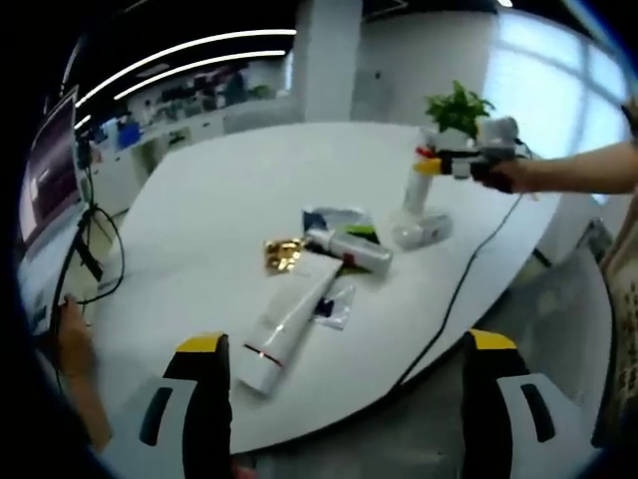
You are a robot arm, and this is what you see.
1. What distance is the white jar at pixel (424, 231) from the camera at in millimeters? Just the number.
322
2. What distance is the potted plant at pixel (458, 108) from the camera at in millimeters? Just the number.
726
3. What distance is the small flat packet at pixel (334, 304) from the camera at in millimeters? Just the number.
246
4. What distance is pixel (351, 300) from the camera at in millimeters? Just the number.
253
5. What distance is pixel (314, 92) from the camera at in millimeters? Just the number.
2169
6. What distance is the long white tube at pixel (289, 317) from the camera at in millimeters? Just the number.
202
